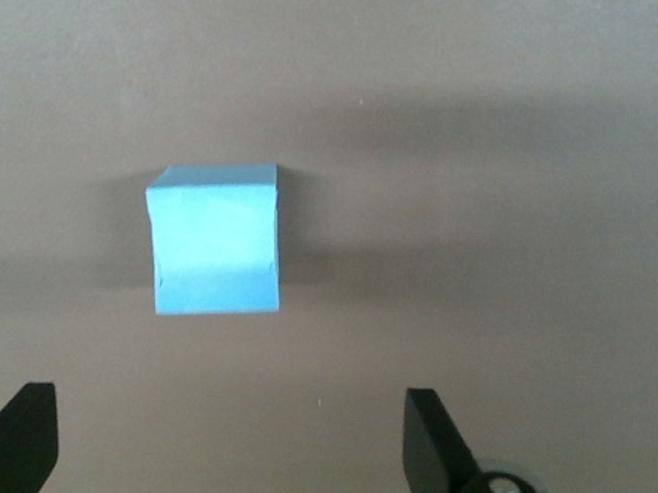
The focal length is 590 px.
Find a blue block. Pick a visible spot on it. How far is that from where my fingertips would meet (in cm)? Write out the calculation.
Where the fingertips would meet: pixel (231, 422), depth ≈ 16.4 cm
Blue block: pixel (210, 212), depth ≈ 26.7 cm
Ahead = object depth - fingertip depth = 26.7 - 16.4 = 10.3 cm
Right of the fingertips ≈ -1.6 cm
Down from the fingertips ≈ -5.7 cm
Distance = √(ahead² + right² + down²) = √(10.3² + (-1.6)² + (-5.7)²) = 11.9 cm
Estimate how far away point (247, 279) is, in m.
0.271
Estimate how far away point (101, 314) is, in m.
0.343
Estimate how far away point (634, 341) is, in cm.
35.0
